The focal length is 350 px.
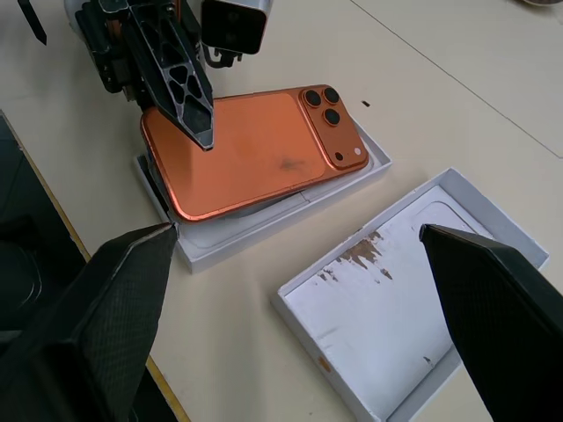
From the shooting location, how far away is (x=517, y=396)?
2.46 inches

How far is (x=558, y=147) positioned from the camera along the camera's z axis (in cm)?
36.6

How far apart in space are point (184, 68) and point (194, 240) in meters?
0.125

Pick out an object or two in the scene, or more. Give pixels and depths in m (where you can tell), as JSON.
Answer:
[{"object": "phone", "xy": [242, 152]}, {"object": "shallow white tray", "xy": [265, 224], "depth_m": 0.263}]

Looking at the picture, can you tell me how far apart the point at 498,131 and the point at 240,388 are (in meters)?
0.358

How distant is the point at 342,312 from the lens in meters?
0.238

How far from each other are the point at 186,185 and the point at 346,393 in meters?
0.161

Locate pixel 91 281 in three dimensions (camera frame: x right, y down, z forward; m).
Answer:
(-0.033, 0.013, 0.062)

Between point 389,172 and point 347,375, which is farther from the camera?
point 389,172

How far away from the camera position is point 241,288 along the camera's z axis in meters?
0.243

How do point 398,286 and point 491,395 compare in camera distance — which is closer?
point 491,395

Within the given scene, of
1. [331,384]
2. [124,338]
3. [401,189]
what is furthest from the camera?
[401,189]

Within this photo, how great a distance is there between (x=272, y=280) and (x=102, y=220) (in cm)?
13.3

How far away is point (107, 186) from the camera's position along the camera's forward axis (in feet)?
0.889

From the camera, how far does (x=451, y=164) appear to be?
32.9 cm

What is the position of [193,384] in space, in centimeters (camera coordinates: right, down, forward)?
(-5.1, 10.7, 21.1)

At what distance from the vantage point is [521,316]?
0.202ft

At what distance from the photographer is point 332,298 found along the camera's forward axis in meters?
0.242
